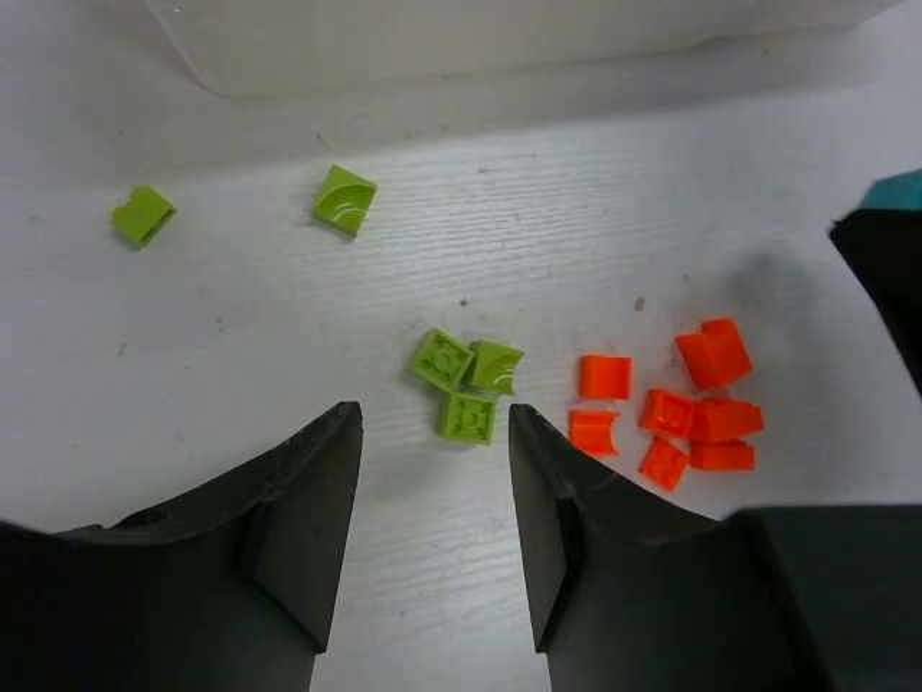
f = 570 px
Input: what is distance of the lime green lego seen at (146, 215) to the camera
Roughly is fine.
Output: 17 cm or so.
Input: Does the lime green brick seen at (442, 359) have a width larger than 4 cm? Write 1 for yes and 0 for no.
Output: 0
